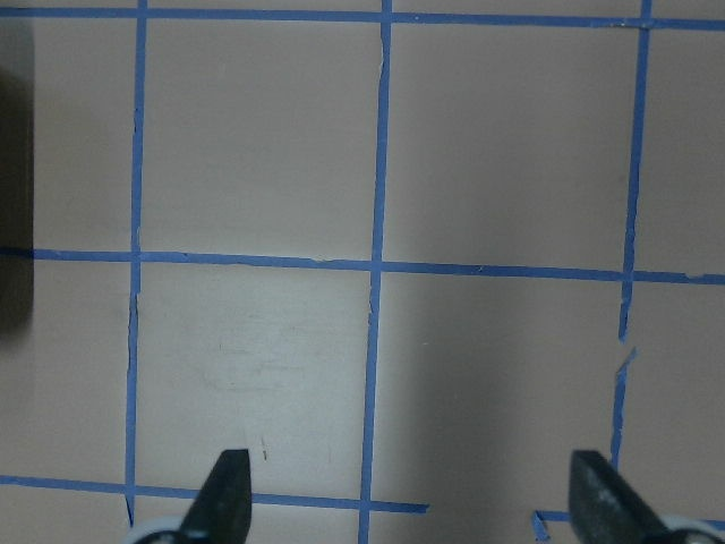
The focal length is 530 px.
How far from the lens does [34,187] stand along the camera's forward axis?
52.7 centimetres

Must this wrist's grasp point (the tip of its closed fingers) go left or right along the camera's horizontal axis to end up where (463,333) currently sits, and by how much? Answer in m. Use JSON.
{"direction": "right", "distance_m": 0.084}

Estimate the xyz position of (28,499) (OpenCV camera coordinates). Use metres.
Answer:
(-0.349, 0.234, 0.542)

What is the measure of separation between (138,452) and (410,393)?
11.14 inches

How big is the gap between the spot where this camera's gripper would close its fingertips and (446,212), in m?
0.373

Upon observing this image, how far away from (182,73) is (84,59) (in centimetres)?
10.1

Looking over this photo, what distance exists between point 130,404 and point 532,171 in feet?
1.510

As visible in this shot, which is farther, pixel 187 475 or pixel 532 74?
pixel 187 475

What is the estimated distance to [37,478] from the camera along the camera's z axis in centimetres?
54.1

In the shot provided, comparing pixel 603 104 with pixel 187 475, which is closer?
pixel 603 104

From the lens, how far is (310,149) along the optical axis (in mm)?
512

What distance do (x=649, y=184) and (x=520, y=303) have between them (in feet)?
0.541

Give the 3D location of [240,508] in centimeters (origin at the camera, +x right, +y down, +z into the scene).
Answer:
(-3.2, 6.0, 13.5)

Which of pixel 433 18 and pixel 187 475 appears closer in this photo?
pixel 433 18

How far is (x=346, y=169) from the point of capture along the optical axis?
0.511 m

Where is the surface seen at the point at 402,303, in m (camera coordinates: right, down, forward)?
(0.036, 0.028, 0.514)

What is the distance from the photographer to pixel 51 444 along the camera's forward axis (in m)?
0.538

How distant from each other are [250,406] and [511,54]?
0.425 metres

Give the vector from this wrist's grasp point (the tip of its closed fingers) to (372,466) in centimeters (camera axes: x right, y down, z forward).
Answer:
(-0.6, 13.4, 36.3)

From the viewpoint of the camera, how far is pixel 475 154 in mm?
504

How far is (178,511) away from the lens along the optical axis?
1.757ft

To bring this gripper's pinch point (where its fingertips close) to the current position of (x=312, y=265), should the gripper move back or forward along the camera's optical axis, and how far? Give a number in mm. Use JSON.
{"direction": "forward", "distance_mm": 357}

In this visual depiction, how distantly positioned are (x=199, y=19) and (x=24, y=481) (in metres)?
0.502

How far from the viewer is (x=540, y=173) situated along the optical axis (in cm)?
50.2

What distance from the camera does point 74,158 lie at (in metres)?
0.524
